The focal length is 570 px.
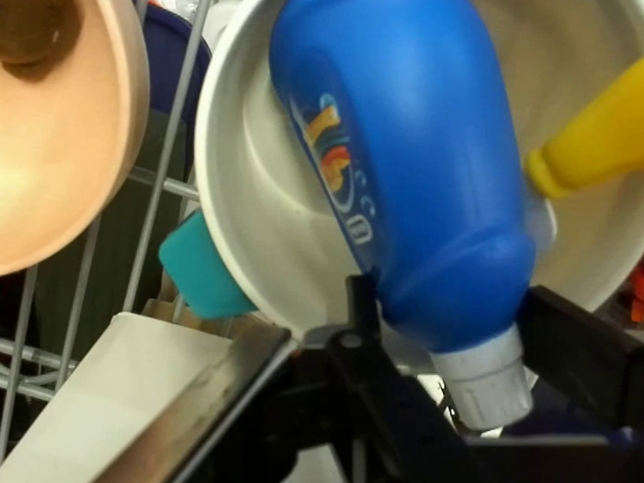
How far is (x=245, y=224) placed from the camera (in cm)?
17.9

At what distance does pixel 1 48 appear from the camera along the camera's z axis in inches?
7.06

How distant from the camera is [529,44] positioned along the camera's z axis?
0.574ft

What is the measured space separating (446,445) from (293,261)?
11.2cm

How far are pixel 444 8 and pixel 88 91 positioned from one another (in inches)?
4.94

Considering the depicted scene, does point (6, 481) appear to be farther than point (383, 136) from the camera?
Yes

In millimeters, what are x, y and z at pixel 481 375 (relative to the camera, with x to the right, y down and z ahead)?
(42, 35, 149)

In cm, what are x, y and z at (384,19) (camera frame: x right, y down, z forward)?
(1.5, -5.2, 13.5)

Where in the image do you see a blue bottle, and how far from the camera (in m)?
(408, 151), 0.136 m

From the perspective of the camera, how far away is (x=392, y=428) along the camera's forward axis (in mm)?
88

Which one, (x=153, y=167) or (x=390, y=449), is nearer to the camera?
(x=390, y=449)

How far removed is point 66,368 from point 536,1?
0.23 meters

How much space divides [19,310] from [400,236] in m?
0.20

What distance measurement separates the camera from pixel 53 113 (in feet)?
0.68

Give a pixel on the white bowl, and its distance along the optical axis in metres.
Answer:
(275, 230), 0.189 metres

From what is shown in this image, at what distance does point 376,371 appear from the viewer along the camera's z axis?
0.352 feet

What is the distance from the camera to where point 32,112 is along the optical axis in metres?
0.21

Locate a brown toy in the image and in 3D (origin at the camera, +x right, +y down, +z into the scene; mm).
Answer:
[14, 19], at (-88, -64, 172)

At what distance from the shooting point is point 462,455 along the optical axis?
80 millimetres

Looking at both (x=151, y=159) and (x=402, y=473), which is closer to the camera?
(x=402, y=473)
